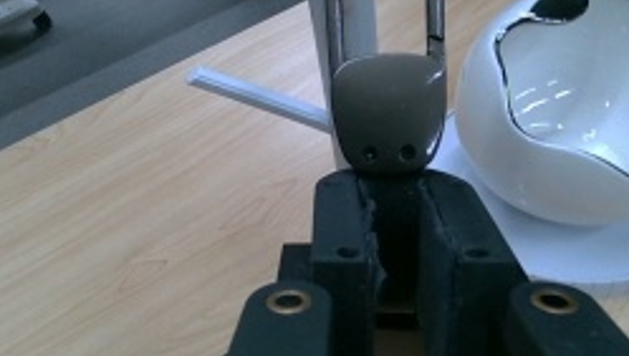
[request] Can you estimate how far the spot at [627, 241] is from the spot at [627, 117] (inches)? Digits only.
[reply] 3.0
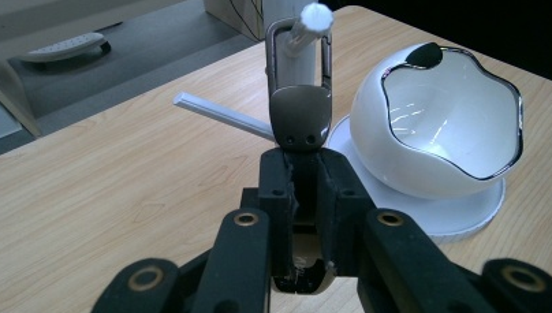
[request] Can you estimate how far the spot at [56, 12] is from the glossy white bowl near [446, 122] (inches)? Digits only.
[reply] 52.5
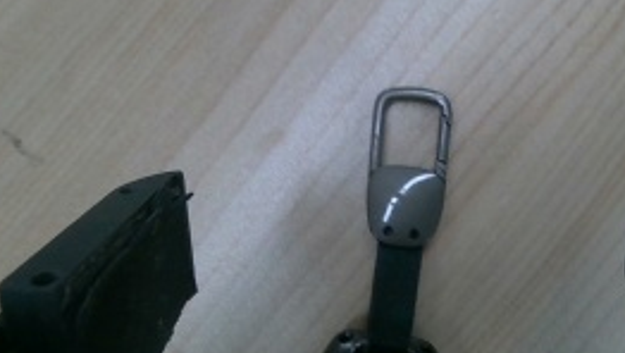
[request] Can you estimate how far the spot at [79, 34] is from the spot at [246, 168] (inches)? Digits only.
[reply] 2.6
